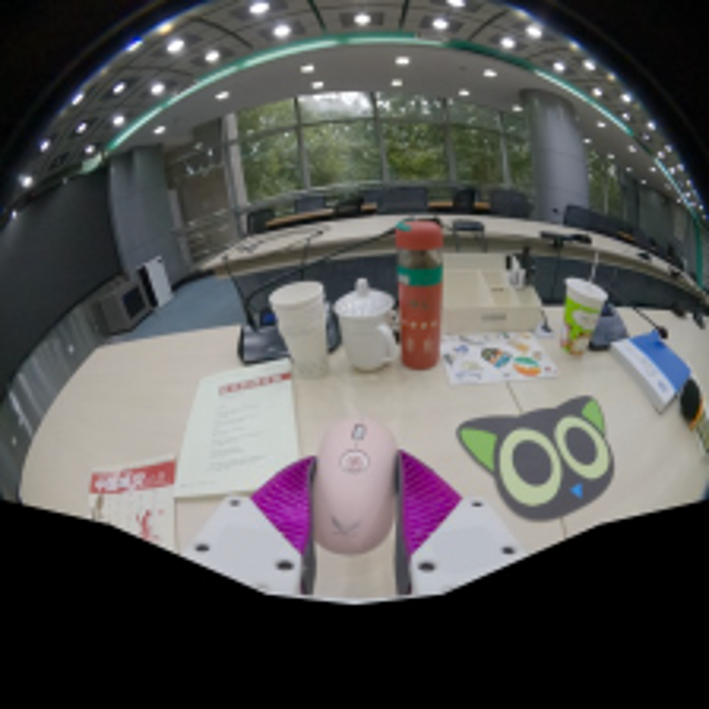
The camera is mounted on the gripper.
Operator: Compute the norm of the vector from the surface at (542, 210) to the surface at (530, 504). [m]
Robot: Around 4.344m, point to point.
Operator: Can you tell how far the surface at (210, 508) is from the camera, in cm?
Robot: Looks like 25.9cm.
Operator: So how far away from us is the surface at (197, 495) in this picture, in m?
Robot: Looks like 0.262m.
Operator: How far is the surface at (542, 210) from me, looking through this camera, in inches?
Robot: Its depth is about 114.6in.
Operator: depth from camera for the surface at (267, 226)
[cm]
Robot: 313.3cm, roughly.
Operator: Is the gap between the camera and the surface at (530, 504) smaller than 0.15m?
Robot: No
